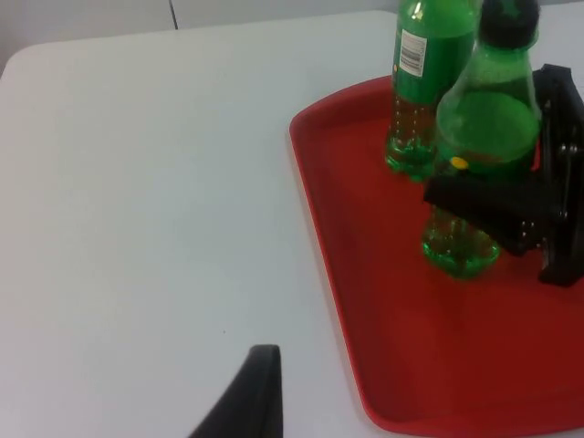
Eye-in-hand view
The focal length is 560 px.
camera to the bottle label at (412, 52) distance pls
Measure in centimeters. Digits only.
43.3
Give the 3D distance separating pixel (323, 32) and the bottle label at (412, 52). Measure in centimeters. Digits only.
30.7
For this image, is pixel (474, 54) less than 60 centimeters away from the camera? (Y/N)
Y
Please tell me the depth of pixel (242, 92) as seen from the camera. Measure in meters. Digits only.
0.639
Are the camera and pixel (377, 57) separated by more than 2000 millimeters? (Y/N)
N
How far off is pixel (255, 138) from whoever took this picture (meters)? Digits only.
0.589
